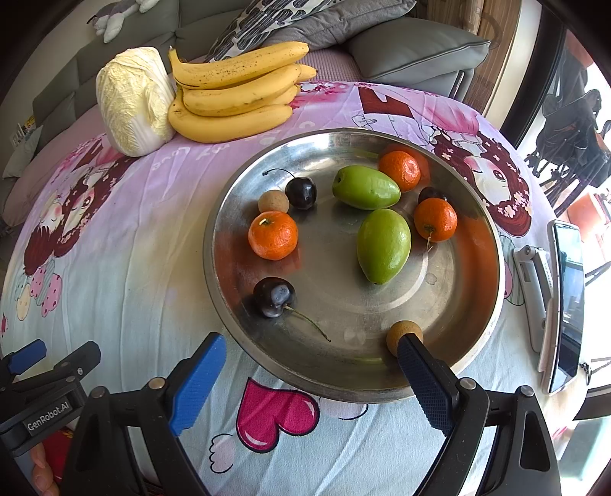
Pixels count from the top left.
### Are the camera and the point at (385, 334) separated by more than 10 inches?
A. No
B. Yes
A

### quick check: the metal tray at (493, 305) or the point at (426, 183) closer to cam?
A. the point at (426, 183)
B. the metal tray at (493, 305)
B

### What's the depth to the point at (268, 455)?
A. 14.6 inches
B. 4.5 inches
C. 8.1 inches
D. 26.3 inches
B

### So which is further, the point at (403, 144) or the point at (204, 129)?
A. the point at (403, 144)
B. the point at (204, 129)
B

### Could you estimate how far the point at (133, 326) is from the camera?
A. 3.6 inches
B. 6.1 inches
B

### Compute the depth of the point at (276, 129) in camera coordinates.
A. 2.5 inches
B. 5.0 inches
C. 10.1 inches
C

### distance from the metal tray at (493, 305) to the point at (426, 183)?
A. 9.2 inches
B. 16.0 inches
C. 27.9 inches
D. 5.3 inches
D

